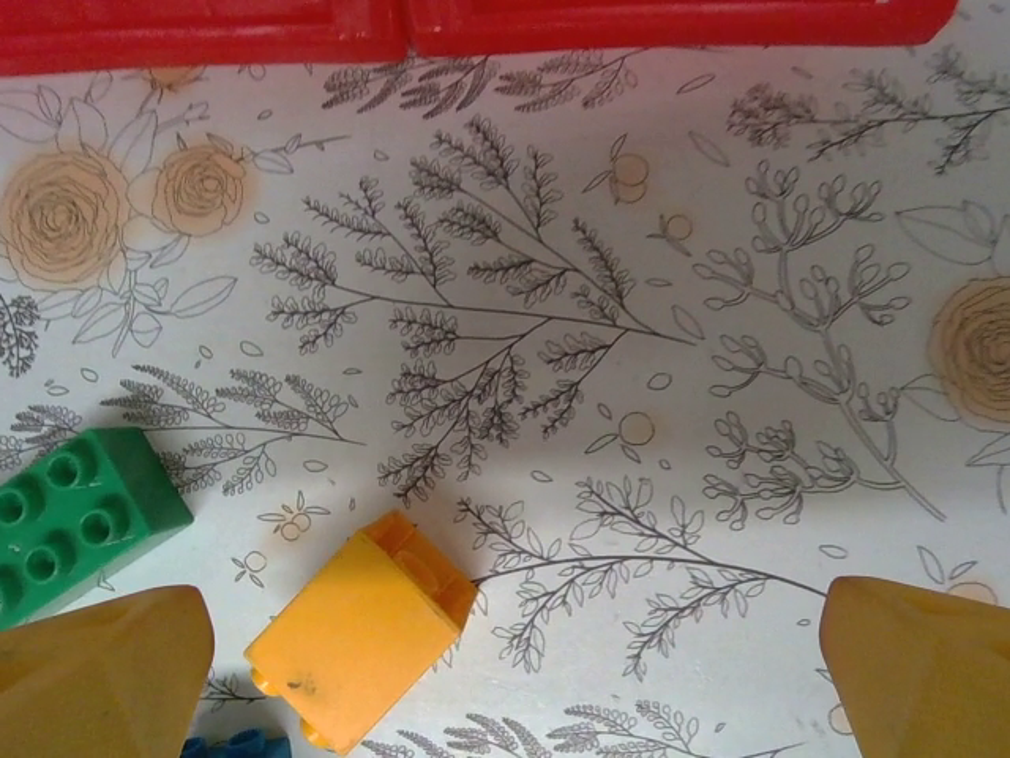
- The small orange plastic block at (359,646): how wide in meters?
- 0.031 metres
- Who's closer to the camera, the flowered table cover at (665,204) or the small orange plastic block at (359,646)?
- The small orange plastic block
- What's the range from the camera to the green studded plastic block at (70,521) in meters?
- 0.150 metres
